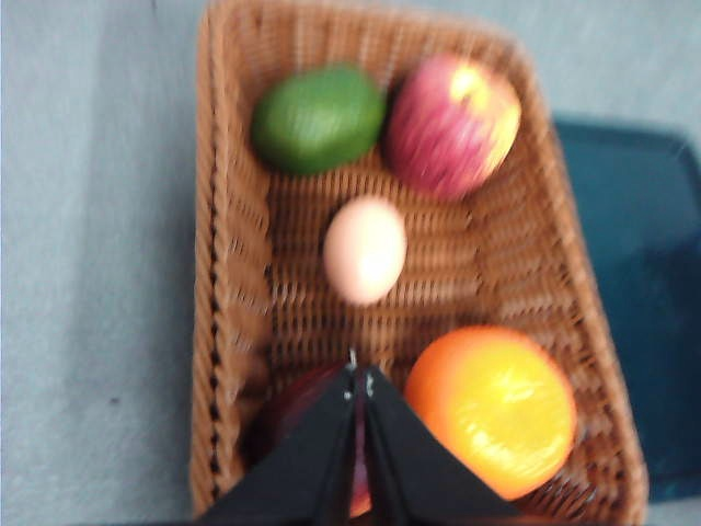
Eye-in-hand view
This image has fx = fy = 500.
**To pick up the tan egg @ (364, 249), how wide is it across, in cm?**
4.3 cm

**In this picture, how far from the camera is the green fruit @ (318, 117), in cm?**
25.1 cm

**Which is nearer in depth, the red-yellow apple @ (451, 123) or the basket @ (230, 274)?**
The basket

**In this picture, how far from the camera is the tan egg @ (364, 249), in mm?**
248 mm

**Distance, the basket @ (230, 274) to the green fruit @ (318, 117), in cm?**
9.3 cm

